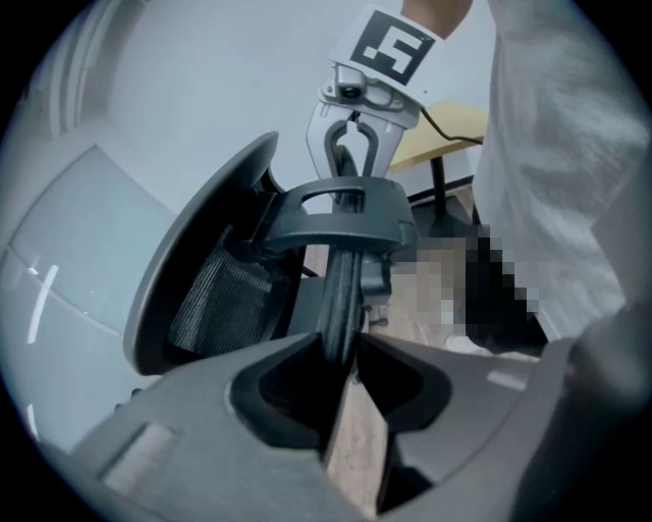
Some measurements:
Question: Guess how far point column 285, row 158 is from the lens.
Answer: In this image, the depth of point column 285, row 158 is roughly 100.4 cm.

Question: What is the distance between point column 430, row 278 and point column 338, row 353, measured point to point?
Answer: A straight line from point column 430, row 278 to point column 338, row 353 would be 108.9 cm long.

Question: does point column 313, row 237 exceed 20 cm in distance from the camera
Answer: no

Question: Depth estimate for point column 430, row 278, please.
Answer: Measured from the camera, point column 430, row 278 is 93.7 cm away.

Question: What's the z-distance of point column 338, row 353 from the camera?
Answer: Measured from the camera, point column 338, row 353 is 9.6 cm away.

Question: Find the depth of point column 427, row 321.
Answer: Along the camera's viewing axis, point column 427, row 321 is 82.6 cm out.

